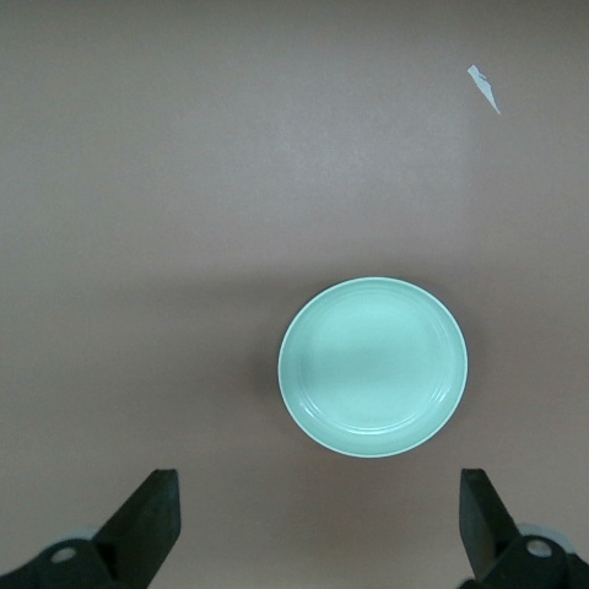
Question: Compute the lateral displacement of the green plate at (x=372, y=367) from the center of the fingertips. Answer in metres.
Answer: 0.033 m to the right

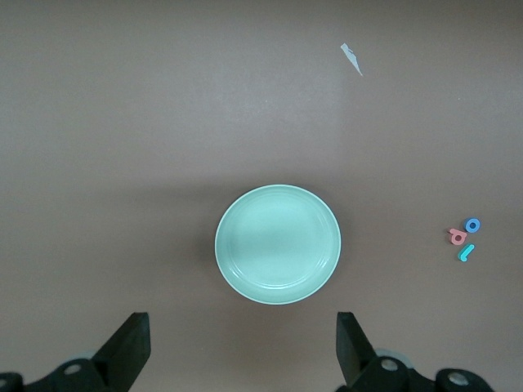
Question: Compute the lateral displacement of the green plate at (x=278, y=243) from the center of the fingertips. Answer in metres.
Answer: 0.033 m to the right

